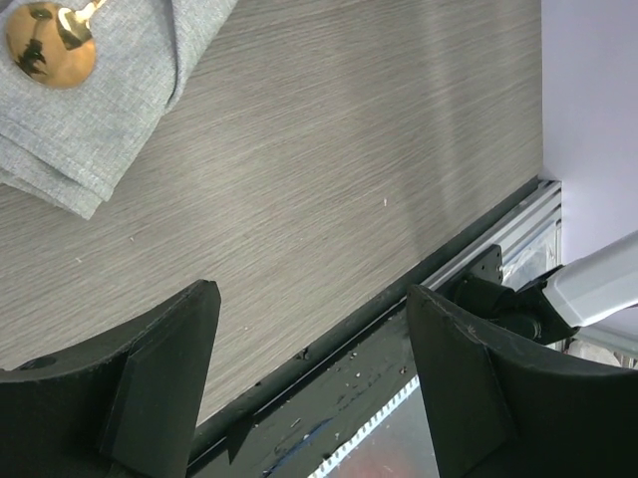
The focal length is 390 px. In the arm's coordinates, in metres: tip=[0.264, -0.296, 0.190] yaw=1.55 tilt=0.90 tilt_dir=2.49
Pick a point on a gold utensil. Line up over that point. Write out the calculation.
Gold utensil: at (50, 39)
Spot straight below the gripper: (169, 228)
Gap right in the image ≈ -0.064 m
Gap up in the image ≈ 0.110 m
Image right, in the arm's axes = (cos(yaw), sin(yaw)) = (cos(1.55), sin(1.55)) = (0.021, 1.000)
Image up, in the arm's axes = (-sin(yaw), cos(yaw)) = (-1.000, 0.021)
Move = gap right × image right + gap up × image up = -0.064 × (0.021, 1.000) + 0.110 × (-1.000, 0.021) = (-0.111, -0.062) m
Goal = tip + move = (0.264, -0.296) + (-0.111, -0.062) = (0.153, -0.358) m
Length of the move = √((-0.111)² + (-0.062)²) = 0.127 m
Lined up to begin with (within 0.02 m)? 0.127 ≥ 0.02, so no
